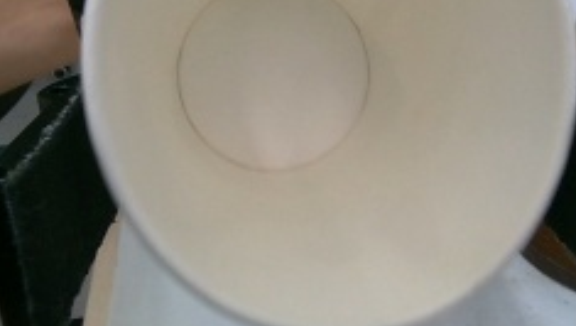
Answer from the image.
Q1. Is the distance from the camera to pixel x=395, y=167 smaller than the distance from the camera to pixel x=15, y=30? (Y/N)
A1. Y

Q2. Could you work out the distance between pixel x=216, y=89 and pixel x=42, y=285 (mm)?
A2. approx. 71 millimetres

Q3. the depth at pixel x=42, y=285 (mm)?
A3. approx. 72 millimetres

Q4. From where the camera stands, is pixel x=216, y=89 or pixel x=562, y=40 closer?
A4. pixel x=562, y=40

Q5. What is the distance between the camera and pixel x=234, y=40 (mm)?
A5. approx. 127 millimetres

